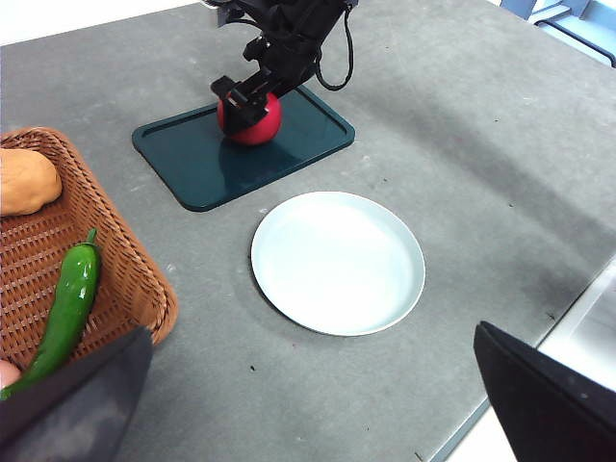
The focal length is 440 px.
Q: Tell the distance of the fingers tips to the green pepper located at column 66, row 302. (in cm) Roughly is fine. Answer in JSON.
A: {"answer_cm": 32}
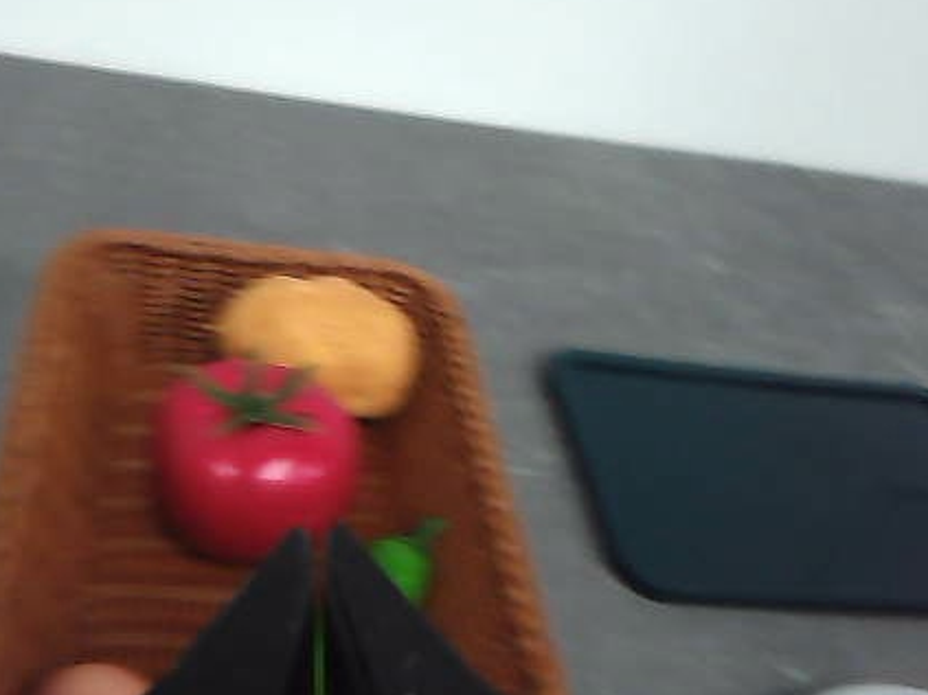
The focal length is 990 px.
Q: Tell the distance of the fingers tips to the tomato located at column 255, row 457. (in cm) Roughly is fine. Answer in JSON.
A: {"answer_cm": 25}
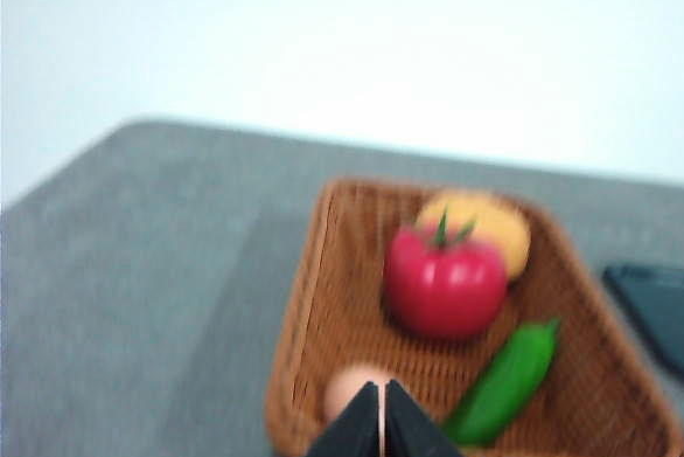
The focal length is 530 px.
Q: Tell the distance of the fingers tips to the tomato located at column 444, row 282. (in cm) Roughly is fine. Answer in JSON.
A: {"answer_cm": 21}
